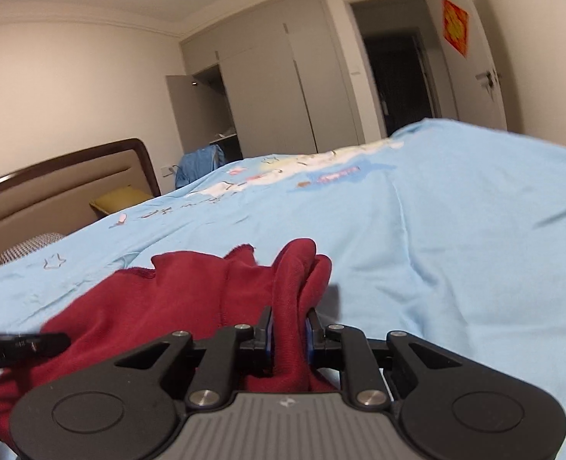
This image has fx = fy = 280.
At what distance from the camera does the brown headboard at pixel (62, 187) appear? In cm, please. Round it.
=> about 143 centimeters
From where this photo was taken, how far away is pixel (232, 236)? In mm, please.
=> about 465 millimeters
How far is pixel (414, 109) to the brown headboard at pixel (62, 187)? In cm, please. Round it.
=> about 417 centimeters
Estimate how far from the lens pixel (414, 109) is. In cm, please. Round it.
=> about 354 centimeters
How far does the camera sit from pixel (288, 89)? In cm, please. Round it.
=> about 264 centimeters
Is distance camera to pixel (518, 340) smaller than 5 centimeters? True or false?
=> false
